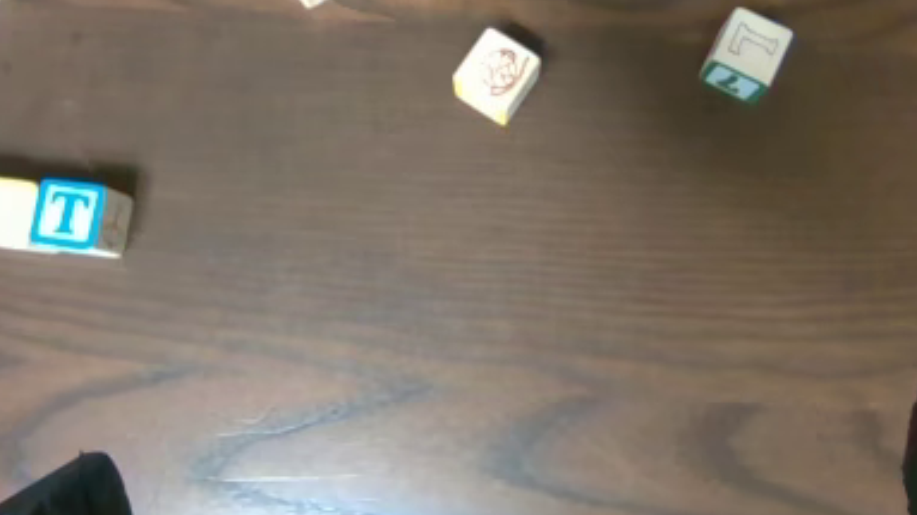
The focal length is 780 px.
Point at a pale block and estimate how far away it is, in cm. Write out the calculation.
Position in the image: (496, 75)
Opposite edges: (475, 108), (519, 43)
Size in pixels = √((519 − 475)² + (108 − 43)²) = 78 px
Actual size ≈ 3.7 cm
Depth = focal length × actual size ÷ size in pixels = 780 × 3.7 ÷ 78 = 37.0 cm
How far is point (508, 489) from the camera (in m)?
0.36
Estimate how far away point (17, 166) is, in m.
0.38
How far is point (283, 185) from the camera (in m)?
0.38
